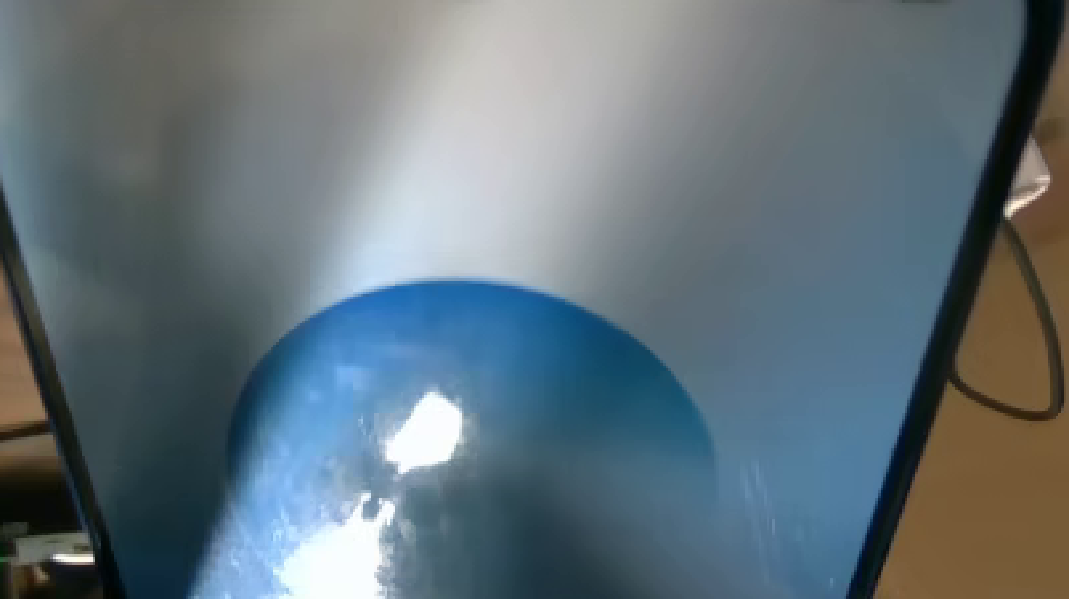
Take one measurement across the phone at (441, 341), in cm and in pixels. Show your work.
Actual span: about 7.9 cm
Edges: (27, 341), (953, 341)
Span in pixels = 953 - 27 = 926 px
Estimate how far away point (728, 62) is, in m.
0.061
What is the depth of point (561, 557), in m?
0.083
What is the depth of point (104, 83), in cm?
6.5
